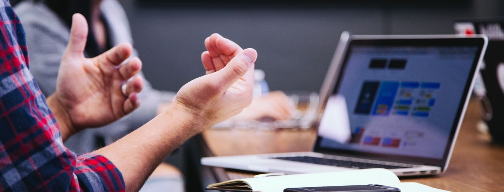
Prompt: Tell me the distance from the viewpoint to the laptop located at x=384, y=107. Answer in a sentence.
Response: Along the camera's viewing axis, the laptop located at x=384, y=107 is 1.093 metres out.

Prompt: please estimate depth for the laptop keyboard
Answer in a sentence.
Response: The z-distance from the camera to the laptop keyboard is 1.040 metres.

